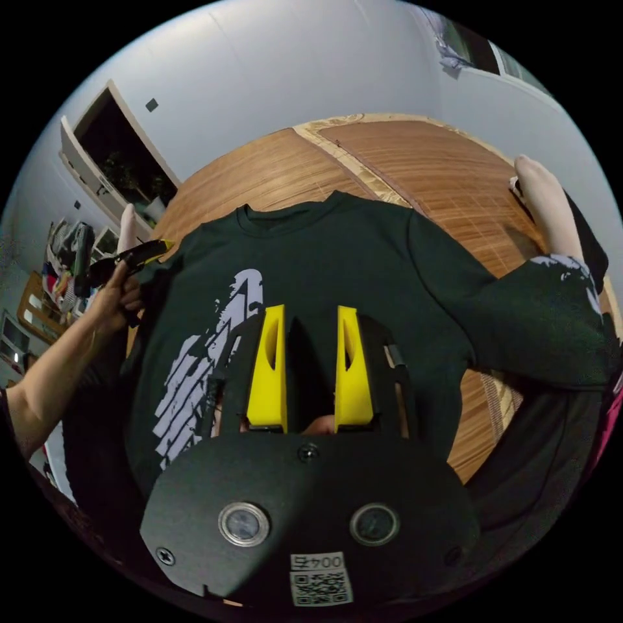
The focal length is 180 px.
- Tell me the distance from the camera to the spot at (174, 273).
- Somewhere near 34.9 centimeters.
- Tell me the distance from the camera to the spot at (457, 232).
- Somewhere near 21.4 centimeters.
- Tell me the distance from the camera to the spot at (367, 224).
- Somewhere near 25.1 centimeters.
